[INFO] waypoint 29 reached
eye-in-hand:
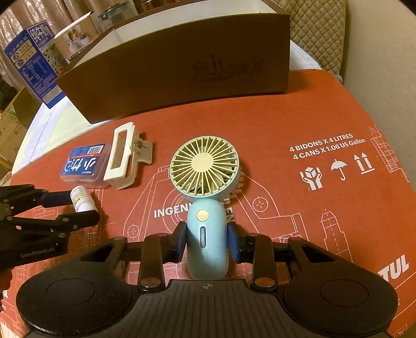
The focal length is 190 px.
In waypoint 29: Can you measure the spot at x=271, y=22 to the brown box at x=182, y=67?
Approximately 12.3 cm.
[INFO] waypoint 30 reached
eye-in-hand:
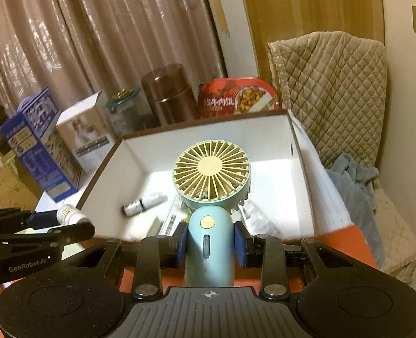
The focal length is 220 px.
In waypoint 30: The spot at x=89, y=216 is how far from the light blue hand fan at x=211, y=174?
Approximately 28.5 cm.
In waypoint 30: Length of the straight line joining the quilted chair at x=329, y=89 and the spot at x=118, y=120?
Approximately 58.1 cm.
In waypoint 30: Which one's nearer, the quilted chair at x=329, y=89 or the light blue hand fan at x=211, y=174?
The light blue hand fan.
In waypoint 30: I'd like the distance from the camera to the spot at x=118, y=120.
Approximately 52.0 cm.
